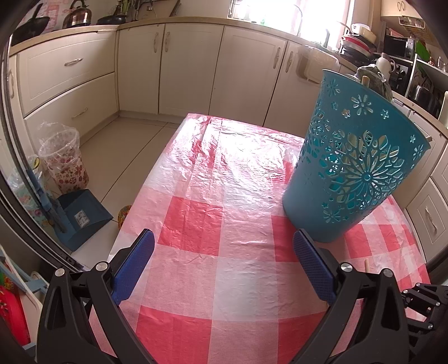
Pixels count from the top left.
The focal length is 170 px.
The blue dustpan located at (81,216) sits 21 in from the camera.
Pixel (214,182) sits 8 in from the camera.
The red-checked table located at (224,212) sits 7 in from the camera.
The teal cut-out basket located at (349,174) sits 4 in from the camera.
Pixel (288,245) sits 6 in from the camera.
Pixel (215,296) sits 4 in from the camera.
